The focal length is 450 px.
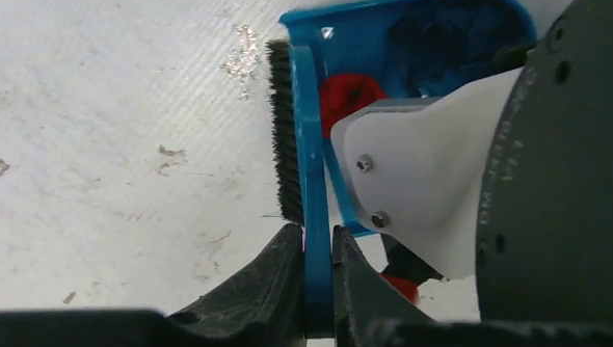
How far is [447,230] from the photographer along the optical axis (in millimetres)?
129

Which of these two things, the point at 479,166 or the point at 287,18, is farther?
the point at 287,18

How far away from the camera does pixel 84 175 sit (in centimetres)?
26.3

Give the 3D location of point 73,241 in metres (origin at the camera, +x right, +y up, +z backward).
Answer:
(-0.141, -0.042, -0.281)

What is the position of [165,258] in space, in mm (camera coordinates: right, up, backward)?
(-87, -53, -283)

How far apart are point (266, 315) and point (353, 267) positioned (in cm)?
3.1

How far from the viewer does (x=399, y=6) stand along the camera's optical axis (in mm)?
212

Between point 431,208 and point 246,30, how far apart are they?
0.146 m

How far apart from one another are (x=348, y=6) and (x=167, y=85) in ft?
0.335

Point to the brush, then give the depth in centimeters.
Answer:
[311, 178], 13.3 centimeters

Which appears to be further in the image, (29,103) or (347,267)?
(29,103)

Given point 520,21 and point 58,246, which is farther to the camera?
point 58,246

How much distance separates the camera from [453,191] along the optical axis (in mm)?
124

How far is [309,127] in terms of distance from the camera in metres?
0.136

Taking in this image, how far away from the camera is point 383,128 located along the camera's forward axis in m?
0.130

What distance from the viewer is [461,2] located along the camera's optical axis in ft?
0.681

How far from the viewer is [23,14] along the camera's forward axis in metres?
0.231

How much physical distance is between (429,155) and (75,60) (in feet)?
0.651
